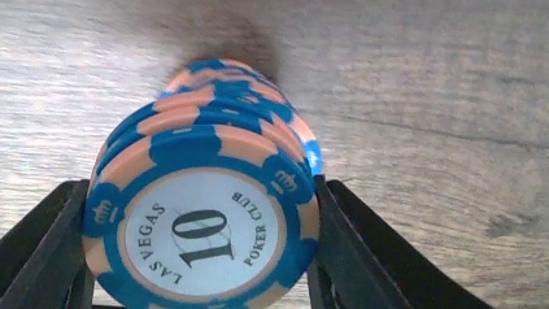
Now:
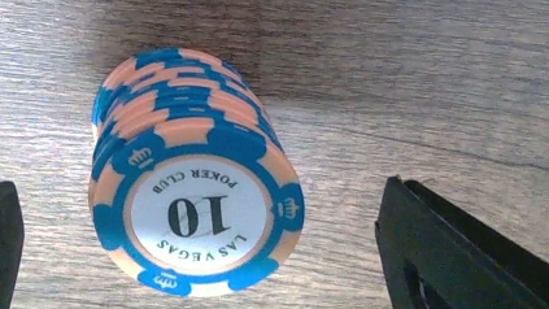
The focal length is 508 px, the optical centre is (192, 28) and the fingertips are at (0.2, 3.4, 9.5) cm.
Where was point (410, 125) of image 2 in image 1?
[393, 111]
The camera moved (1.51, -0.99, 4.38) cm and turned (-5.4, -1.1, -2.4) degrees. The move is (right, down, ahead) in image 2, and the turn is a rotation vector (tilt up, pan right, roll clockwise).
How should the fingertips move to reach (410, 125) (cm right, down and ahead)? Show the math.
In image 1: (393, 111)
Lens distortion: small
Corrected for the turn = (393, 111) rotated by (5.4, 1.1, 2.4) degrees = (399, 71)
Parallax in y = 71 − 125 = -54 px
Pixels from centre = 71 − 28 = 43 px
Depth = (focal length × move down − pixels from centre × move ahead) ÷ parallax = (508 × (-0.99) − 43 × 4.38) ÷ (-54) = (-502.92 − 188.34) ÷ (-54) = -691.26 ÷ (-54) = 12.8 cm
Right of the camera = (x − centre x) × depth ÷ focal length = (410 − 192) × 12.8 ÷ 508 = 5.5 cm
Down from the camera = (y − centre y) × depth ÷ focal length = (125 − 28) × 12.8 ÷ 508 = 2.4 cm
Offset = (right, down, depth) − fingertips = (5.5, 2.4, 12.8) − (0.2, 3.4, 9.5) = (5.3, -1.0, 3.3) cm
Would closing now pinch that exact spot? no
